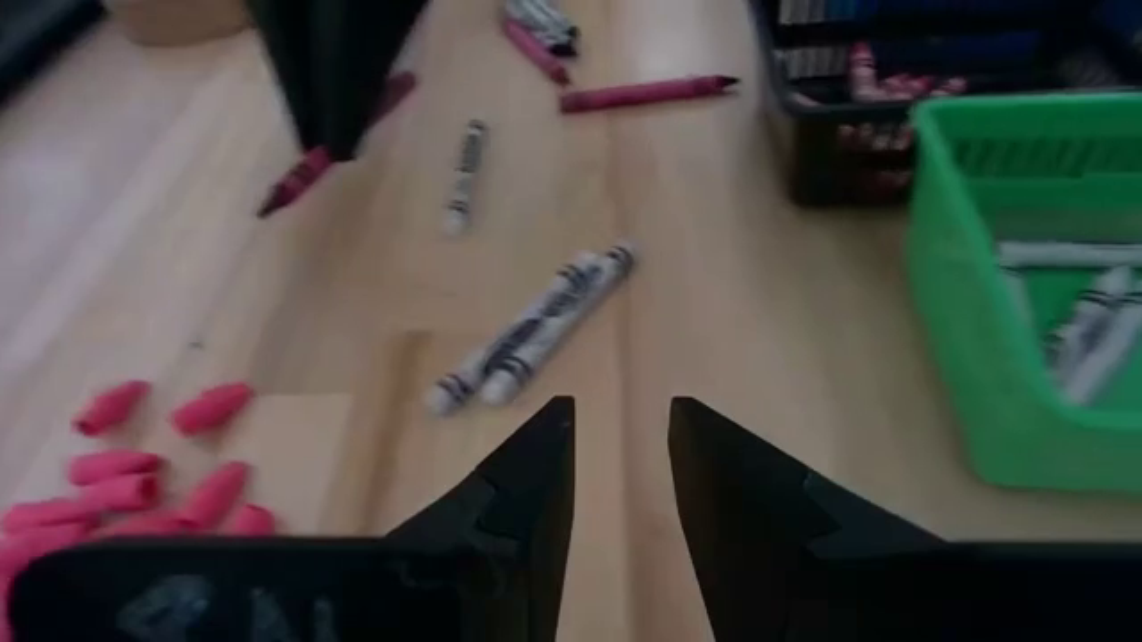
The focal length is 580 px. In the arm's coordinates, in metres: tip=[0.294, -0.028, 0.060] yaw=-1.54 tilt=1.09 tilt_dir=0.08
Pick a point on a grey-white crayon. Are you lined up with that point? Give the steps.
Grey-white crayon: pixel (457, 386)
Spot straight below the gripper: (634, 556)
Offset right in the image ≈ -0.054 m
Offset up in the image ≈ 0.055 m
Image right, in the arm's axes = (cos(yaw), sin(yaw)) = (cos(-1.54), sin(-1.54)) = (0.031, -1.000)
Image up, in the arm's axes = (-sin(yaw), cos(yaw)) = (1.000, 0.031)
Move = offset right × image right + offset up × image up = -0.054 × (0.031, -1.000) + 0.055 × (1.000, 0.031) = (0.053, 0.056) m
New position = tip + move = (0.294, -0.028) + (0.053, 0.056) = (0.347, 0.028) m
Length of the move = √(0.053² + 0.056²) = 0.077 m
Lined up (within 0.02 m)? 0.077 ≥ 0.02, so no
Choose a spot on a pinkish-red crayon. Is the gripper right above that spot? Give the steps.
Pinkish-red crayon: pixel (707, 86)
Spot straight below the gripper: (634, 556)
Offset right in the image ≈ 0.053 m
Offset up in the image ≈ 0.221 m
Image right, in the arm's axes = (cos(yaw), sin(yaw)) = (cos(-1.54), sin(-1.54)) = (0.031, -1.000)
Image up, in the arm's axes = (-sin(yaw), cos(yaw)) = (1.000, 0.031)
Move = offset right × image right + offset up × image up = 0.053 × (0.031, -1.000) + 0.221 × (1.000, 0.031) = (0.223, -0.046) m
New position = tip + move = (0.294, -0.028) + (0.223, -0.046) = (0.517, -0.074) m
Length of the move = √(0.223² + (-0.046)²) = 0.228 m
Lined up (within 0.02 m)? 0.228 ≥ 0.02, so no
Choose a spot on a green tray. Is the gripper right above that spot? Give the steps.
Green tray: pixel (1028, 163)
Spot straight below the gripper: (634, 556)
Offset right in the image ≈ 0.133 m
Offset up in the image ≈ 0.100 m
Image right, in the arm's axes = (cos(yaw), sin(yaw)) = (cos(-1.54), sin(-1.54)) = (0.031, -1.000)
Image up, in the arm's axes = (-sin(yaw), cos(yaw)) = (1.000, 0.031)
Move = offset right × image right + offset up × image up = 0.133 × (0.031, -1.000) + 0.100 × (1.000, 0.031) = (0.104, -0.130) m
New position = tip + move = (0.294, -0.028) + (0.104, -0.130) = (0.398, -0.158) m
Length of the move = √(0.104² + (-0.130)²) = 0.166 m
Lined up (within 0.02 m)? 0.166 ≥ 0.02, so no
